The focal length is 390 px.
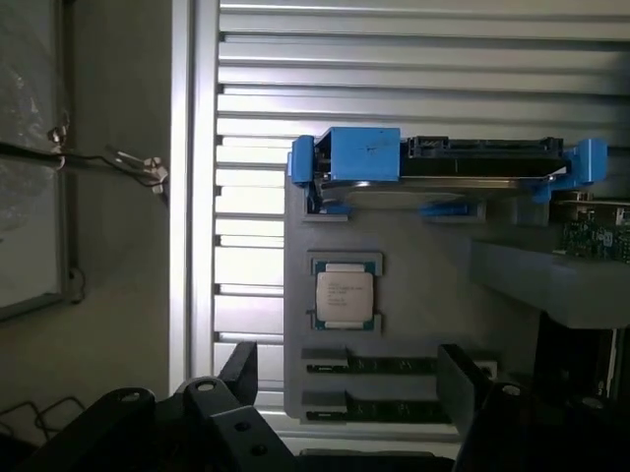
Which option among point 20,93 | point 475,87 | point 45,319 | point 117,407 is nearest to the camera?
point 117,407

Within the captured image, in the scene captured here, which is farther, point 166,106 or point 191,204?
point 166,106

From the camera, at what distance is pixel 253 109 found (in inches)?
12.01

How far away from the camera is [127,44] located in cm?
109.3

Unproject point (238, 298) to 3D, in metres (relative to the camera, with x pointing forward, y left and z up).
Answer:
(0.315, 0.061, -0.047)

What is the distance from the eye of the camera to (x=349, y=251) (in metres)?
0.300

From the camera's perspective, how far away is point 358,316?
29.1cm

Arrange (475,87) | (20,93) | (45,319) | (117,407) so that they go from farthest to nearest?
(45,319) → (20,93) → (475,87) → (117,407)

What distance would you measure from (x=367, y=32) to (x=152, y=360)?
1139 mm

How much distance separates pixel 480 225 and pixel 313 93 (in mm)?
165

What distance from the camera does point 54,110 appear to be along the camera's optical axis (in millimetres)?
1014

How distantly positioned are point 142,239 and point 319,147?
1.101 m

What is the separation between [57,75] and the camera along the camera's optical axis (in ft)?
3.365

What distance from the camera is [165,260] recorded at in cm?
113.8

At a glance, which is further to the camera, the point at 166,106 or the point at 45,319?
the point at 45,319

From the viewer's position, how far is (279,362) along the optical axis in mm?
316

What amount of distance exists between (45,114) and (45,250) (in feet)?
1.176

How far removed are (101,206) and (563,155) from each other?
1.229 m

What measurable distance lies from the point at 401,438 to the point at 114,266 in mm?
1072

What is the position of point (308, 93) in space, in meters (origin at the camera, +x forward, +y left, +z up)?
(0.303, 0.004, 0.115)

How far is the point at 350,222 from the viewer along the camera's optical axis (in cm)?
30.0

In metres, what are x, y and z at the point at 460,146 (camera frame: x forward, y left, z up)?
(0.150, -0.057, 0.037)

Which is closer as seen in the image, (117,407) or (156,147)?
(117,407)
